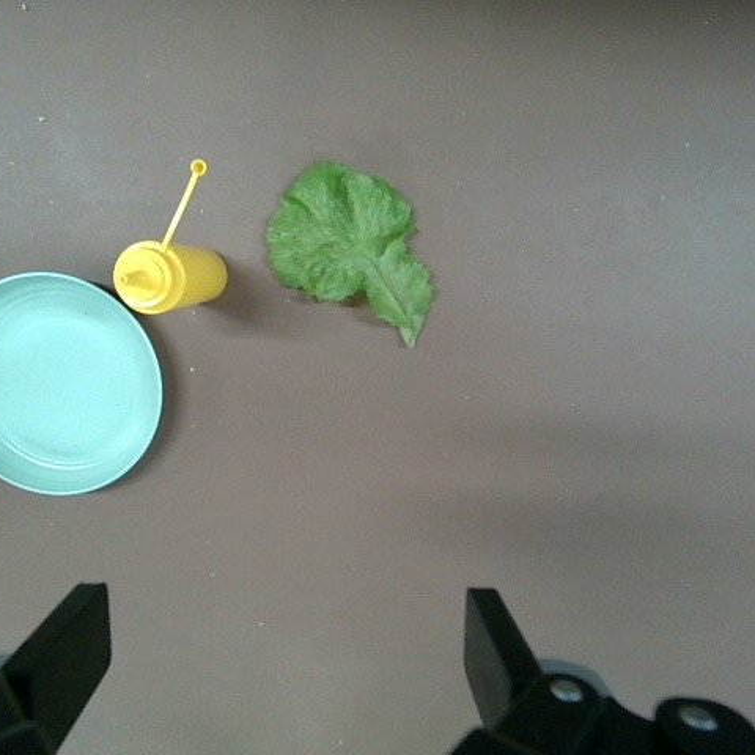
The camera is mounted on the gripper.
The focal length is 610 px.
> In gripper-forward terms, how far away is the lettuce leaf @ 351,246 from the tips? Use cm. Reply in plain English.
To be level with the lettuce leaf @ 351,246, the gripper must still advance 36.9 centimeters.
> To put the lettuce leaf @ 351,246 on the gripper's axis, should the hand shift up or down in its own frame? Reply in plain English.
In gripper coordinates, the vertical direction toward the lettuce leaf @ 351,246 is up.
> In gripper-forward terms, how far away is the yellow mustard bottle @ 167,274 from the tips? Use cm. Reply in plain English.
To be level with the yellow mustard bottle @ 167,274, the gripper must still advance 23.8 centimeters.
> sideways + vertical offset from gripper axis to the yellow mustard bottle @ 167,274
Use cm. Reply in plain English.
To line the gripper up with the yellow mustard bottle @ 167,274 in its own frame, it should move 9.2 centimeters to the left and 10.0 centimeters up.
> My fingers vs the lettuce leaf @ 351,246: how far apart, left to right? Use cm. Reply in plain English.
For the fingers to line up with the lettuce leaf @ 351,246, the hand should shift 3.0 centimeters to the right.
